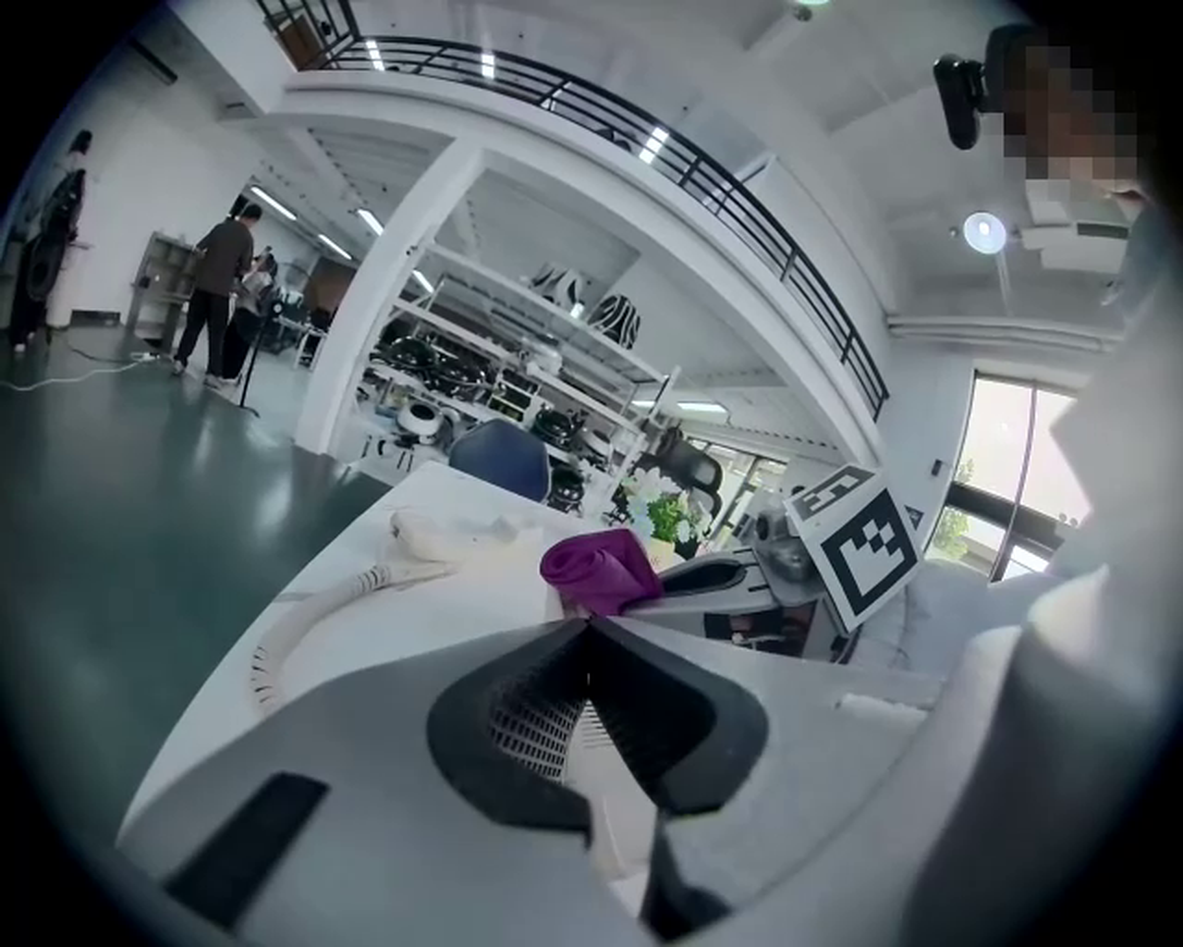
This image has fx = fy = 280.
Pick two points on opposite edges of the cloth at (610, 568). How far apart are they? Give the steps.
Actual size ≈ 6.9 cm
Endpoints: (559, 590), (646, 554)
Apparent size = √((646 - 559)² + (590 - 554)²) = 94 px
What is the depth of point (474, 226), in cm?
252.5
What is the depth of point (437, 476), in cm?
48.1
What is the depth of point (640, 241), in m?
1.60
